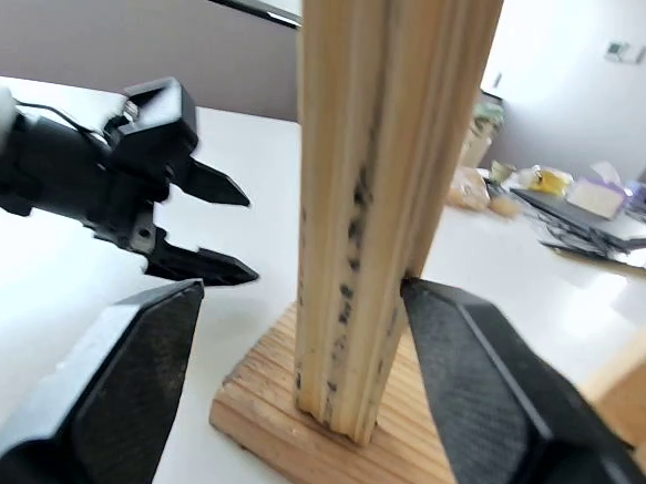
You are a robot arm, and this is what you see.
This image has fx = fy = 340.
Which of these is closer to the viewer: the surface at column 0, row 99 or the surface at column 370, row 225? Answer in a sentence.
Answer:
The surface at column 370, row 225 is the nearer one.
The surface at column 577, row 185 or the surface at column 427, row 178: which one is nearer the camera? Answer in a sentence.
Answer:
The surface at column 427, row 178 is closest.
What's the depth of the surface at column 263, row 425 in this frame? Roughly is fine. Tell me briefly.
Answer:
Maybe 14 cm.
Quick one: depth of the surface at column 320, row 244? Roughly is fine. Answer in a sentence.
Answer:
The depth is 10 cm.
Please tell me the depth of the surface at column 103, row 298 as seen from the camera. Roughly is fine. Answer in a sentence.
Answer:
I'd say 20 cm.
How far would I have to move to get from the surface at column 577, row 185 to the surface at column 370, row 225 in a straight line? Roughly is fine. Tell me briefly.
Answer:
roughly 90 cm
